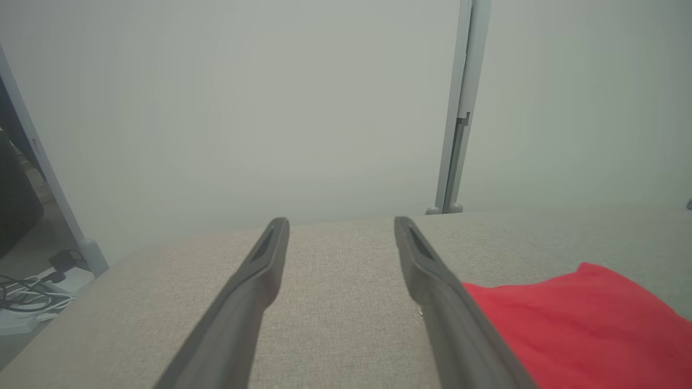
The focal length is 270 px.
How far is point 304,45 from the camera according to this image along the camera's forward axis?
57.6 centimetres

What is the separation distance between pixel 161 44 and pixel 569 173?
113.9cm

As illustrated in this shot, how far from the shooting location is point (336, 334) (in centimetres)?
24.2

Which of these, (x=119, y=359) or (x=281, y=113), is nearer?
(x=119, y=359)

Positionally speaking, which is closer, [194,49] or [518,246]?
[518,246]

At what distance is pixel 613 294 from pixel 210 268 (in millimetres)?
428

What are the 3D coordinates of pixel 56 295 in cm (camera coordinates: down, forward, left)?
(31.1, 84.8, 99.3)

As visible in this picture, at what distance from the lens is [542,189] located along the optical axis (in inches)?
32.04

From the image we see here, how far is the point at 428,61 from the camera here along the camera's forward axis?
625 millimetres

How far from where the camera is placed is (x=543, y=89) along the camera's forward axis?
26.87 inches

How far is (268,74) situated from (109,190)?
489 millimetres

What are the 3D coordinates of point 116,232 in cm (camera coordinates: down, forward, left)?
(7.1, 68.3, 61.2)

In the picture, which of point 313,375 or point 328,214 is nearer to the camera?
point 313,375

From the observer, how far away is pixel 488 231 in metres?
0.402

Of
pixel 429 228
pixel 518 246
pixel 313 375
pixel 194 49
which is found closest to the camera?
pixel 313 375

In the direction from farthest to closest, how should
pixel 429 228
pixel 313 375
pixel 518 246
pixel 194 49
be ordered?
pixel 194 49
pixel 429 228
pixel 518 246
pixel 313 375

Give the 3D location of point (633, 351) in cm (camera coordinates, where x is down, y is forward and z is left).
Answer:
(11.2, 18.5, -21.9)

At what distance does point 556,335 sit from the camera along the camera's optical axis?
193mm

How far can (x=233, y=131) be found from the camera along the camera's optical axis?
62.6cm

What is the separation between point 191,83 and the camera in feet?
1.875

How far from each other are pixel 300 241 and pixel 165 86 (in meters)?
0.486

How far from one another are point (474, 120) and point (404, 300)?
61.0cm

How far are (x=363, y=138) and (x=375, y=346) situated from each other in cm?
53.7
